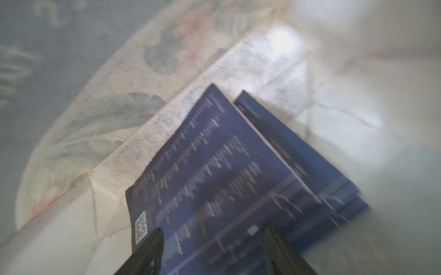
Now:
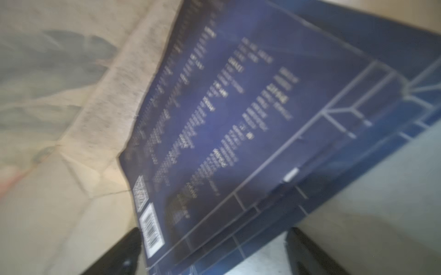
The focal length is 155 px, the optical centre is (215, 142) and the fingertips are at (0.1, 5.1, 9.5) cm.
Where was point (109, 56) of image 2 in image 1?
[158, 107]
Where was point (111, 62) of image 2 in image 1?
[157, 111]
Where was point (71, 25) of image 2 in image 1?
[145, 89]
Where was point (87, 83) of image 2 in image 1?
[136, 124]
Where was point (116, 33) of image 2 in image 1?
[168, 93]
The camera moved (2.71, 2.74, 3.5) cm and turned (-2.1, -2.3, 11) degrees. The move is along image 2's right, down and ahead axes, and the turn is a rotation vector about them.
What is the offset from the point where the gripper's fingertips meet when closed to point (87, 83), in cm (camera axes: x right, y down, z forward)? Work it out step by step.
Same point in image 1: (136, 124)
Lens distortion: small
With the camera's turn undone = (136, 124) rotated by (2.1, 2.3, -11) degrees = (141, 133)
Disparity in x = 141 − 87 = 54 px
Pixels from centre = 141 − 215 = -74 px
Depth = (focal length × move right − pixels from centre × move ahead) ÷ disparity = (155 × 2.71 − (-74) × 3.5) ÷ 54 = (420.05 − (-259)) ÷ 54 = 679.05 ÷ 54 = 12.6 cm
Right of the camera ≈ -10.4 cm
Down from the camera ≈ -4.6 cm
From the fingertips = (right, down, depth) − fingertips = (-10.4, -4.6, 12.6) − (0.1, 5.1, 9.5) = (-10.5, -9.7, 3.1) cm
Would the fingertips close on that exact spot? no
